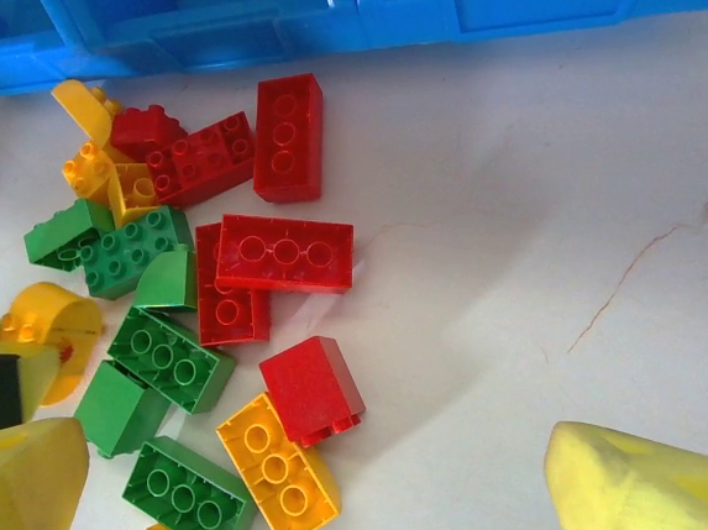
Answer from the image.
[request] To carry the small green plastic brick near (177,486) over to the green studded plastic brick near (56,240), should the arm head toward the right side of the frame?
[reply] no
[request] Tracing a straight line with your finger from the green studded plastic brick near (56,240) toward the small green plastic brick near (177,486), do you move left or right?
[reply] right
